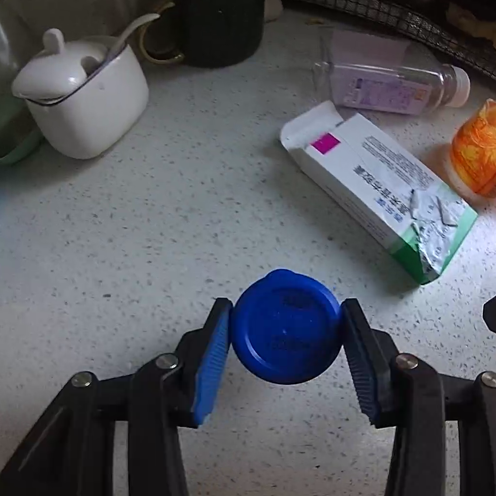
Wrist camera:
### how wide the round blue lid seen at 284,326 is, in mm? Just the number.
41

### Which object lies further away from the lens, the round blue lid seen at 284,326 or the speckled counter seen at 134,211?
speckled counter

### How far does the white lidded pot seen at 85,99 lie from the point of view of this shot, in mm? Just the number.
144

### How far is the black utensil holder seen at 216,22 from me, looking through this camera, in mm? Just the number.
191

